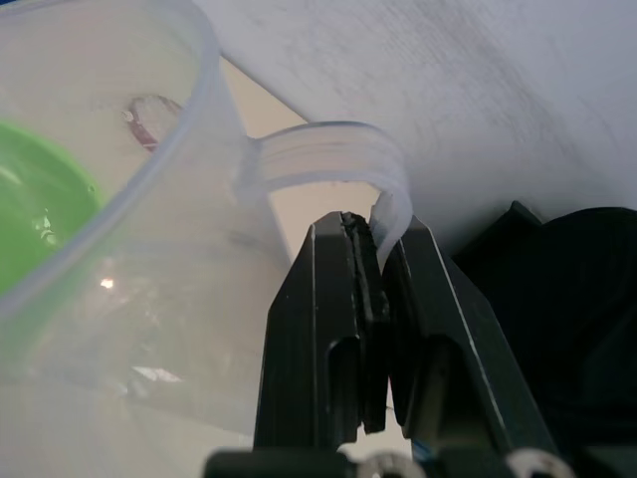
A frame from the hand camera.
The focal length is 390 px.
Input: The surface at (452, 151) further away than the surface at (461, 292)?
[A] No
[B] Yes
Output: B
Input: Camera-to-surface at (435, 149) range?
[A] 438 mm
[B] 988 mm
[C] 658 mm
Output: C
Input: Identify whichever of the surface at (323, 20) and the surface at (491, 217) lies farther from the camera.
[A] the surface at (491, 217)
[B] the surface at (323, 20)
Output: A
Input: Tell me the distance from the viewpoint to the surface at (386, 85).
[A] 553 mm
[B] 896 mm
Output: A
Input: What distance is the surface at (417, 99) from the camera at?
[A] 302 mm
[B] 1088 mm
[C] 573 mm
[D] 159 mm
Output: C
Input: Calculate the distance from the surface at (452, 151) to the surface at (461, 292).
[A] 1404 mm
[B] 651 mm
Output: B
